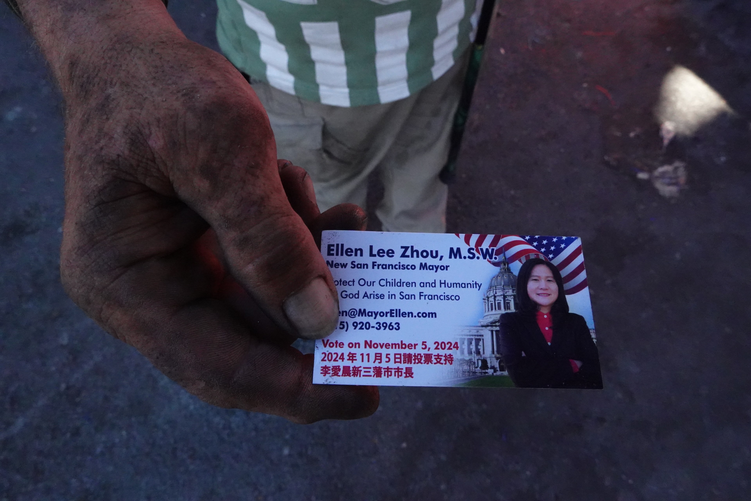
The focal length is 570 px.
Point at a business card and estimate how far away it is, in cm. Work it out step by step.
Position in the image: (457, 312)
Edges: (340, 307), (590, 316)
Apparent size = sqrt((590 - 340)^2 + (316 - 307)^2) = 250 px
Physical size ≈ 7.9 cm
Distance = focal length * physical size / apparent size = 570 * 7.9 / 250 = 18.0 cm
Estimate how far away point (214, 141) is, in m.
0.154
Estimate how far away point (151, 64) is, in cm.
16.0
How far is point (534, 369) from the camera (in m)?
0.176
